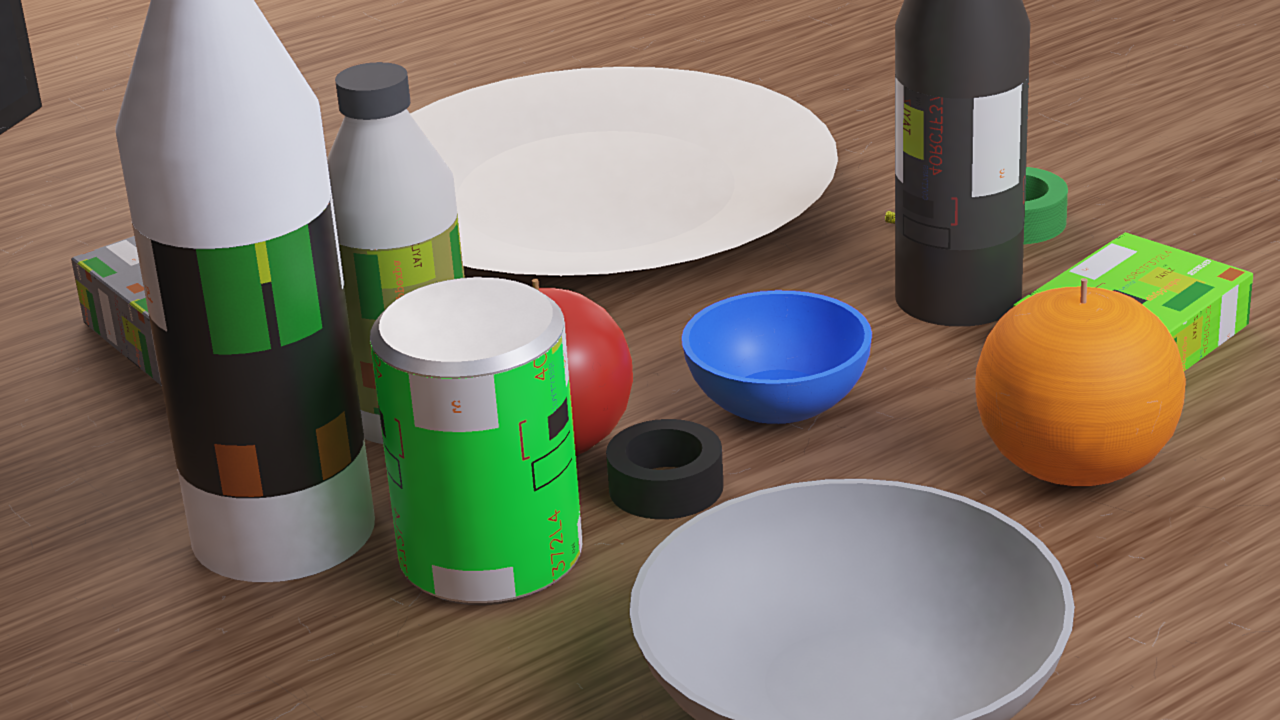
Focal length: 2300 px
1. From the camera's point of view, is the bowl at <777, 352> or point <322, 367> farther away?
A. point <322, 367>
B. the bowl at <777, 352>
B
2. In terms of distance to the camera, which is greater: the plate at <623, 167> or point <362, 406>?
A. point <362, 406>
B. the plate at <623, 167>
B
3. Which one is closer to the lens, point <1243, 331> or point <21, 132>, in this image?
A. point <21, 132>
B. point <1243, 331>
B
4. The bowl at <777, 352> and the plate at <623, 167>: distance?
A. 45.3 centimeters
B. 22.9 centimeters
C. 11.5 centimeters
D. 90.0 centimeters
B
